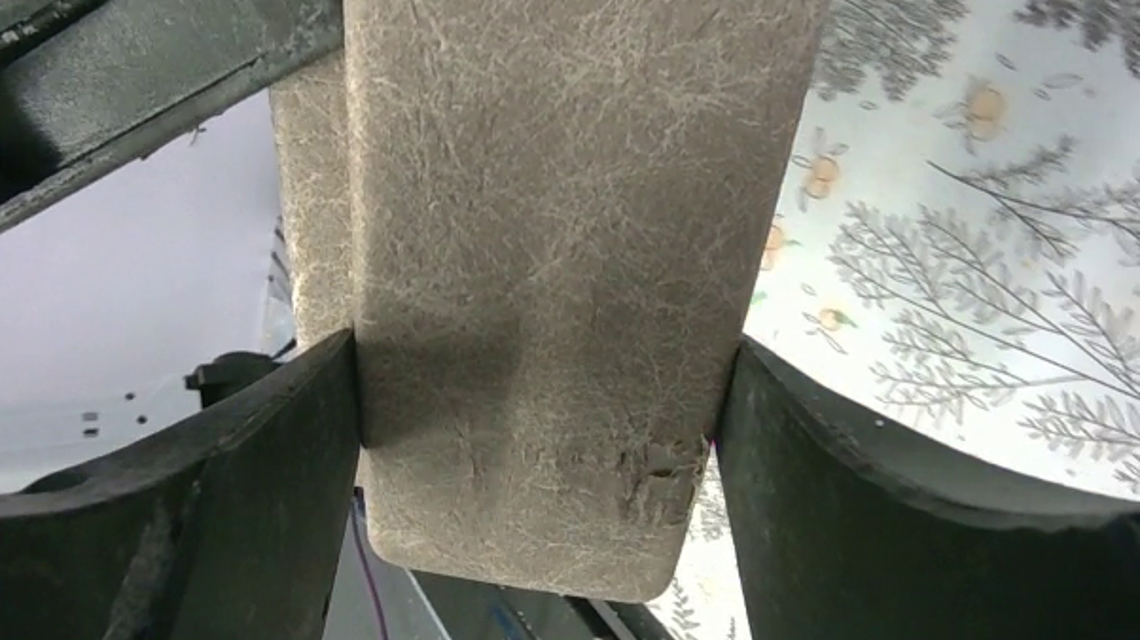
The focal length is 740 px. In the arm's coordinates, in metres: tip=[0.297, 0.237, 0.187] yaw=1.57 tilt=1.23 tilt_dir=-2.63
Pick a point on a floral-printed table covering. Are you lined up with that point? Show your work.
Floral-printed table covering: pixel (947, 281)
Where the gripper would land if it went straight down: (948, 333)
Error right in the picture ≈ 0.001 m
Error up in the picture ≈ 0.018 m
Picture right, in the arm's axes = (cos(yaw), sin(yaw)) = (cos(1.57), sin(1.57)) = (0.001, 1.000)
Picture up, in the arm's axes = (-sin(yaw), cos(yaw)) = (-1.000, 0.001)
Move = error right × picture right + error up × picture up = 0.001 × (0.001, 1.000) + 0.018 × (-1.000, 0.001) = (-0.018, 0.001) m
Target = tip + move = (0.297, 0.237) + (-0.018, 0.001) = (0.279, 0.238) m
Length of the move = √((-0.018)² + 0.001²) = 0.018 m
Lined up (within 0.02 m)? 0.018 < 0.02, so yes
